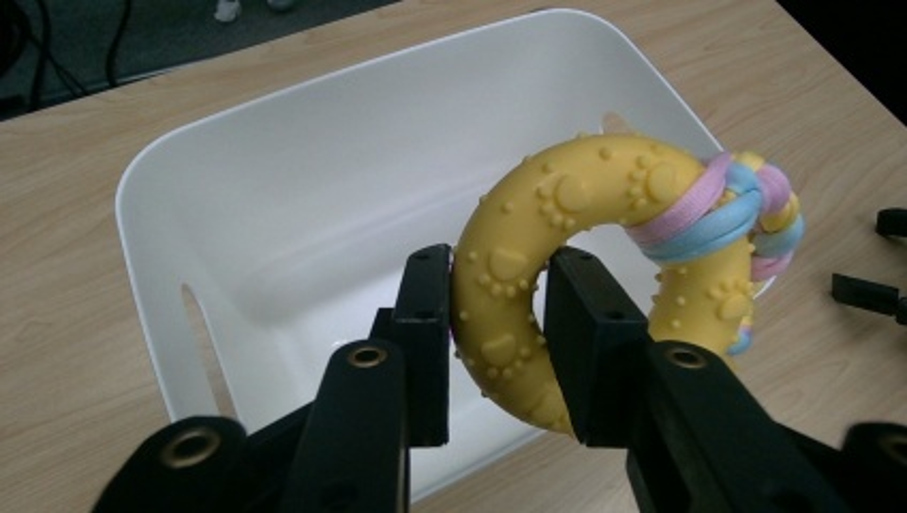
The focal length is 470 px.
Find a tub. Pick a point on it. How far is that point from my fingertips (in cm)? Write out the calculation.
Where the fingertips would meet: at (493, 287), depth ≈ 11.4 cm
Tub: at (268, 214), depth ≈ 27.8 cm
Ahead = object depth - fingertip depth = 27.8 - 11.4 = 16.4 cm
Right of the fingertips ≈ -12.1 cm
Down from the fingertips ≈ -3.3 cm
Straight-line distance = sqrt(ahead^2 + right^2 + down^2) = sqrt(16.4^2 + (-12.1)^2 + (-3.3)^2) = 20.6 cm
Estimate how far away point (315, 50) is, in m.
0.411
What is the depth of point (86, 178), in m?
0.346
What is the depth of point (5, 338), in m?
0.299
